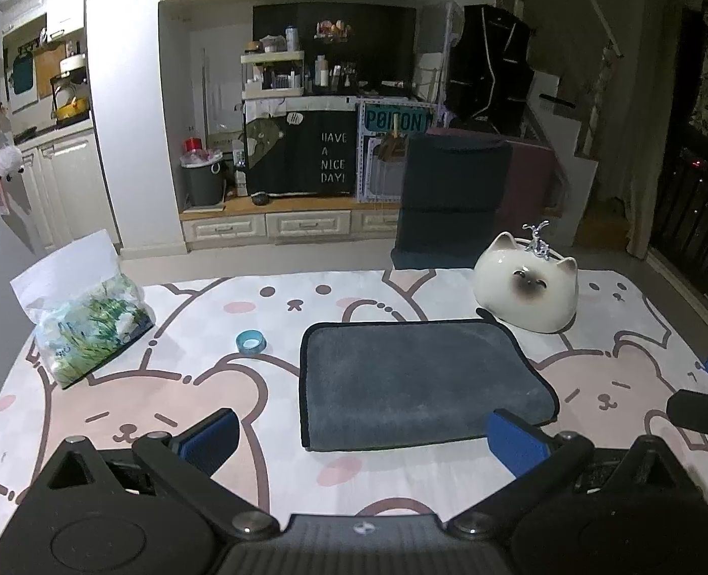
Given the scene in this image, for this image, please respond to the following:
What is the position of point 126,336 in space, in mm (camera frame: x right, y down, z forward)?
(-324, 63, 462)

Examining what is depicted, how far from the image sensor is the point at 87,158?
1.69 meters

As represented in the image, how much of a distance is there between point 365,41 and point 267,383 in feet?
7.17

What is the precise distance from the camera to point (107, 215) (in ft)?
6.31

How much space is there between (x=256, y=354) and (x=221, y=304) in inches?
5.02

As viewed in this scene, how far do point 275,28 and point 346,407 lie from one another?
7.331ft

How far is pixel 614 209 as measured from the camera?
2591 millimetres

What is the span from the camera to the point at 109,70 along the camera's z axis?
1419 millimetres

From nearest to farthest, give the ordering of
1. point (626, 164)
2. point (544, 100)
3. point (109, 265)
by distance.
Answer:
point (109, 265) < point (544, 100) < point (626, 164)

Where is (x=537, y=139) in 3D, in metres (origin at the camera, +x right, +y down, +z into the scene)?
(1.083, -0.913, 1.941)

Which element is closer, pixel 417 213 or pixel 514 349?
pixel 514 349

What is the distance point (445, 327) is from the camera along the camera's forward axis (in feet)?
1.71

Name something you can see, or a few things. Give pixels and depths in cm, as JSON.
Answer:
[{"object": "bunny-print tablecloth", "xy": [163, 410], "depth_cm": 39.3}, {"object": "white ceramic cat", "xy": [528, 290], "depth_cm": 50.5}, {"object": "grey towel", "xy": [415, 380], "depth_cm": 43.6}, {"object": "small teal tape roll", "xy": [251, 342], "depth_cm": 48.1}]

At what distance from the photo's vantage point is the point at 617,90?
2.06 meters

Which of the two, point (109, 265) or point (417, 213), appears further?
point (417, 213)

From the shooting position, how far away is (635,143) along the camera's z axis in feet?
7.26

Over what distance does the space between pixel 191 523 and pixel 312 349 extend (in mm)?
425

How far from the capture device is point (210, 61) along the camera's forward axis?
74.80 inches
